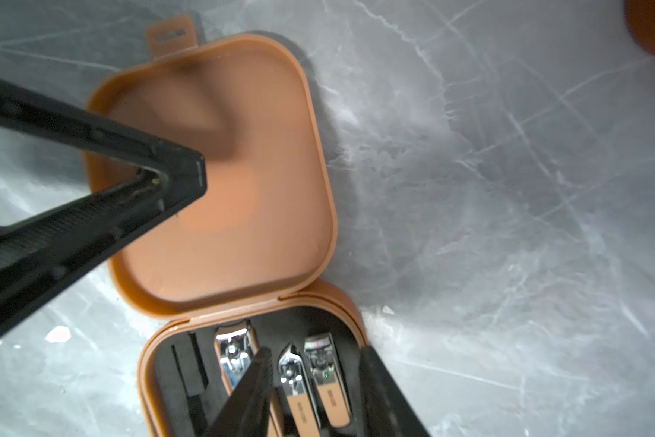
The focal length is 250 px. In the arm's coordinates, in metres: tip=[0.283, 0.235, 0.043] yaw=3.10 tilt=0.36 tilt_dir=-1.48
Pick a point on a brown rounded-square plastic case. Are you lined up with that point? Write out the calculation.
Brown rounded-square plastic case: pixel (234, 260)
Where the gripper would land: (307, 333)
Offset right in the picture ≈ -0.035 m
Offset up in the picture ≈ 0.030 m
Picture right, in the arm's axes = (cos(yaw), sin(yaw)) = (cos(3.10), sin(3.10)) = (-0.999, 0.042)
Picture up, in the arm's axes = (-sin(yaw), cos(yaw)) = (-0.042, -0.999)
Move = offset right · picture right + offset up · picture up = -0.035 · (-0.999, 0.042) + 0.030 · (-0.042, -0.999) = (0.034, -0.031) m
Target = tip + move = (0.283, 0.235) + (0.034, -0.031) = (0.317, 0.204) m
Distance to move = √(0.034² + (-0.031)²) = 0.046 m
Lined up (within 0.02 m)? 0.046 ≥ 0.02, so no
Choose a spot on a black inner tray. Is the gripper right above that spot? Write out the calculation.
Black inner tray: pixel (283, 327)
Where the gripper would land: (307, 333)
Offset right in the picture ≈ -0.011 m
Offset up in the picture ≈ 0.003 m
Picture right, in the arm's axes = (cos(yaw), sin(yaw)) = (cos(3.10), sin(3.10)) = (-0.999, 0.042)
Picture up, in the arm's axes = (-sin(yaw), cos(yaw)) = (-0.042, -0.999)
Move = offset right · picture right + offset up · picture up = -0.011 · (-0.999, 0.042) + 0.003 · (-0.042, -0.999) = (0.011, -0.003) m
Target = tip + move = (0.283, 0.235) + (0.011, -0.003) = (0.294, 0.232) m
Distance to move = √(0.011² + (-0.003)²) = 0.011 m
Lined up (within 0.02 m)? 0.011 < 0.02, so yes
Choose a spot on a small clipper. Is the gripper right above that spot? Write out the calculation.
Small clipper: pixel (320, 351)
Where the gripper would land: (307, 333)
Offset right in the picture ≈ 0.006 m
Offset up in the picture ≈ -0.007 m
Picture right, in the arm's axes = (cos(yaw), sin(yaw)) = (cos(3.10), sin(3.10)) = (-0.999, 0.042)
Picture up, in the arm's axes = (-sin(yaw), cos(yaw)) = (-0.042, -0.999)
Move = offset right · picture right + offset up · picture up = 0.006 · (-0.999, 0.042) + (-0.007) · (-0.042, -0.999) = (-0.006, 0.007) m
Target = tip + move = (0.283, 0.235) + (-0.006, 0.007) = (0.277, 0.242) m
Distance to move = √((-0.006)² + 0.007²) = 0.009 m
Lined up (within 0.02 m)? 0.009 < 0.02, so yes
